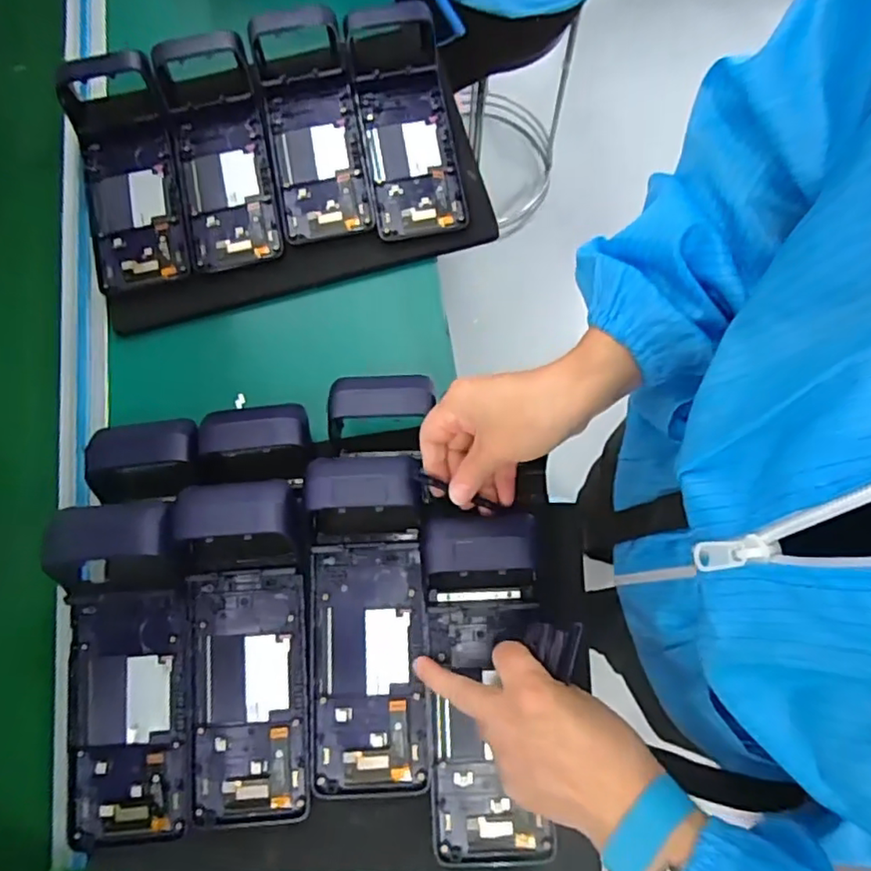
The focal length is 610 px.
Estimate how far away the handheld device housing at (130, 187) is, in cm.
53.7
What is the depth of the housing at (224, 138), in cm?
53.9
